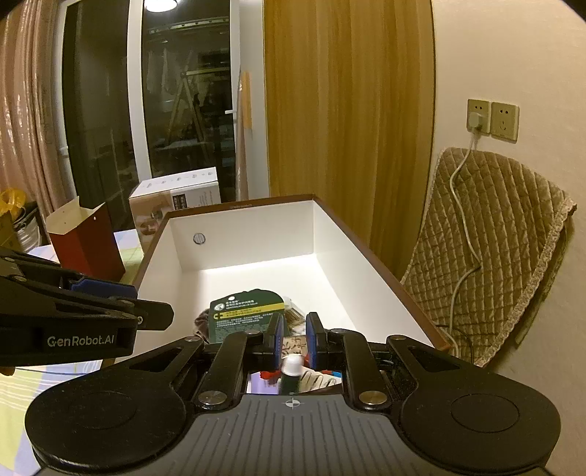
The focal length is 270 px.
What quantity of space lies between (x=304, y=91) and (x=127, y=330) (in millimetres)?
643

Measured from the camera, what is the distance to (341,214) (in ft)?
2.501

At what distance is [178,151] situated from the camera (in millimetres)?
1586

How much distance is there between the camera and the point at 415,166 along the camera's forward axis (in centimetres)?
74.5

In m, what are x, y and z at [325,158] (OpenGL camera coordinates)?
(0.085, 0.243, -0.671)

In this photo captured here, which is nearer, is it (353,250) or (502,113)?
(353,250)

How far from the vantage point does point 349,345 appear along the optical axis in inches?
3.36

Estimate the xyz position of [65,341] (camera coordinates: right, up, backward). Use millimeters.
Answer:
(-80, -31, -68)

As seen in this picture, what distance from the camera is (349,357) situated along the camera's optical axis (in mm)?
77

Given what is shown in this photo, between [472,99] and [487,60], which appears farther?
[472,99]

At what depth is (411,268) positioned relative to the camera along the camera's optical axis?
79.5cm

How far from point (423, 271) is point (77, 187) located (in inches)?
80.07

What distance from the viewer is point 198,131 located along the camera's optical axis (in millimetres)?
1570

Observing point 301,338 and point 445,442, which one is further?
point 301,338

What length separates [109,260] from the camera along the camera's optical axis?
408 millimetres

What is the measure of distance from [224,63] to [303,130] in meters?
1.223

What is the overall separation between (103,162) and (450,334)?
2052mm

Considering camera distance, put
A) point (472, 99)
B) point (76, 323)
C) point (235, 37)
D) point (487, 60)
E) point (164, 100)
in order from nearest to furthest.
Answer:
point (76, 323) < point (487, 60) < point (472, 99) < point (235, 37) < point (164, 100)

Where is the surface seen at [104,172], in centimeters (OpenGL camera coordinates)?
(-127.9, 54.8, -148.9)

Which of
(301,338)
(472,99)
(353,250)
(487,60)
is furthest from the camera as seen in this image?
(472,99)

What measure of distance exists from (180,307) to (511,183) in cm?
66.9

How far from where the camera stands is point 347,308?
358 millimetres

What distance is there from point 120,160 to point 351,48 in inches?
62.91
